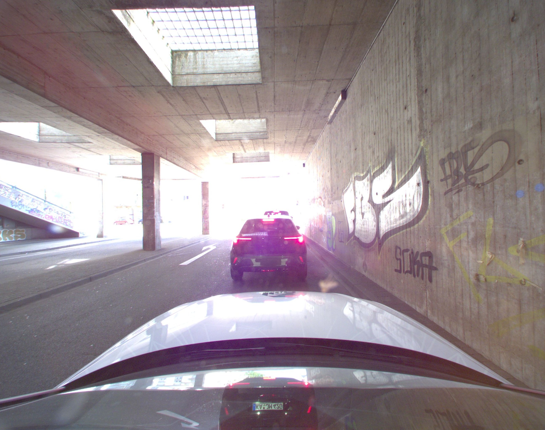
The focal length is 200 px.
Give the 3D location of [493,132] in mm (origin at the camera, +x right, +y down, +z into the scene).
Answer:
(2027, -746, 1901)

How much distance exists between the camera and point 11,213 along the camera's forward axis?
12.3 metres

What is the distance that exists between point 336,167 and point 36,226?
66.3 ft

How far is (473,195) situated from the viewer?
6.89 ft

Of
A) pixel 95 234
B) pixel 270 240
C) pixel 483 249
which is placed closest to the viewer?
pixel 483 249

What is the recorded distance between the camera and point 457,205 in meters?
2.29

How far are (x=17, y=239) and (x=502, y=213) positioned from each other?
22207 millimetres

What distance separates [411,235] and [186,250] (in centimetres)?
856

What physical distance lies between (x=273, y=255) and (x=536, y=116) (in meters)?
3.78

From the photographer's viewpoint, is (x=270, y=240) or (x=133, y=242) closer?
(x=270, y=240)

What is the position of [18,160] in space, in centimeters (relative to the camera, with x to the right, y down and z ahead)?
(-1335, -271, 1055)

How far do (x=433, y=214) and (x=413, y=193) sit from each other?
462 millimetres

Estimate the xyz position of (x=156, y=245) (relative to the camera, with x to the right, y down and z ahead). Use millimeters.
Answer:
(-5047, 1297, 8567)

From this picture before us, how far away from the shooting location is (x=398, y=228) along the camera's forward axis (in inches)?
133

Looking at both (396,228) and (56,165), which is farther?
(56,165)

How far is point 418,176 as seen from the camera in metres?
2.88

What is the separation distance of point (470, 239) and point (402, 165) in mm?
1507

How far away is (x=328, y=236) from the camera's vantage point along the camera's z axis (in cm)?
797

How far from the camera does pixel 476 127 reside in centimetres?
206

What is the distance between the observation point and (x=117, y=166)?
13.1 metres

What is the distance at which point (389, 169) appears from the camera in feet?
11.9

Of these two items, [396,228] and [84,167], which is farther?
[84,167]

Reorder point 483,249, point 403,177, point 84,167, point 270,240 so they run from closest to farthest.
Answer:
1. point 483,249
2. point 403,177
3. point 270,240
4. point 84,167
